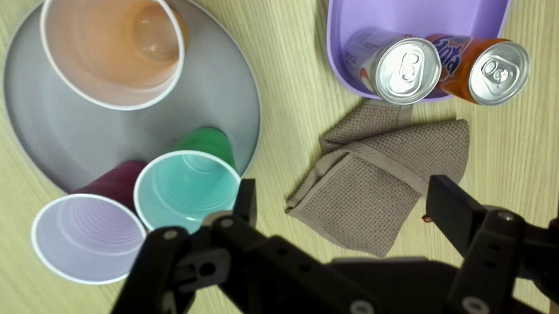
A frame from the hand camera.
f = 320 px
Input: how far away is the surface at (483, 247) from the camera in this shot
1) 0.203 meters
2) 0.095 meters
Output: 2
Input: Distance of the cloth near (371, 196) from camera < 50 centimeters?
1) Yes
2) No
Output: 1
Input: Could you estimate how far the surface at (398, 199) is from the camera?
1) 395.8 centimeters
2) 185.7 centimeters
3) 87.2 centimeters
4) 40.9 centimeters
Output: 4
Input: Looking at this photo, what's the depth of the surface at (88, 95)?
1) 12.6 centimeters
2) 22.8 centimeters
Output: 2
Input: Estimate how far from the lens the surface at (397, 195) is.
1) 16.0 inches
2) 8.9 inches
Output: 1
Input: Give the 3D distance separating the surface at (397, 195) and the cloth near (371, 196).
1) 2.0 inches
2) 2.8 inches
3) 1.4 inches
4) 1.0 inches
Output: 3
